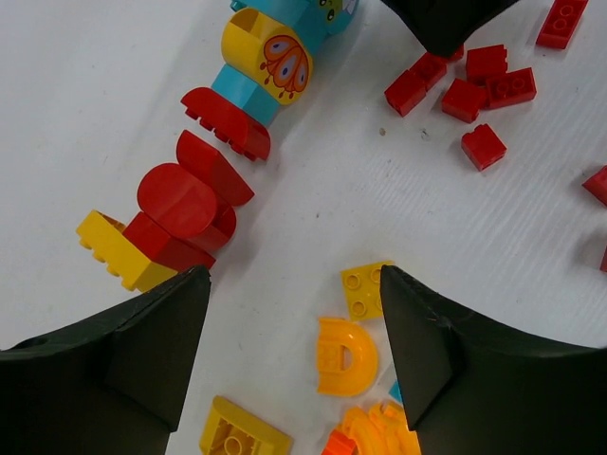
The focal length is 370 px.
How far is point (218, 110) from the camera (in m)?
0.236
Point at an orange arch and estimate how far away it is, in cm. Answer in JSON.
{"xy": [345, 355], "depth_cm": 23.6}
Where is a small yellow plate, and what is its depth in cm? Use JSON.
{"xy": [365, 289], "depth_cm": 22.0}
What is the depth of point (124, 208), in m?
0.324
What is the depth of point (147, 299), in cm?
10.6
